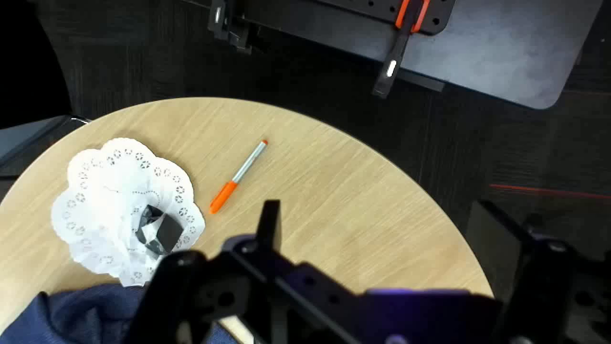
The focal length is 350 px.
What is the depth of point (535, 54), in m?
0.47
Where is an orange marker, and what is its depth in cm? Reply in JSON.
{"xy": [237, 177], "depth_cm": 50.3}
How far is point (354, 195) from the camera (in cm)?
50.3
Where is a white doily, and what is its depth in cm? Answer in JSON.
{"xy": [95, 191], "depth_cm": 52.4}
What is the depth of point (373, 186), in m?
0.50
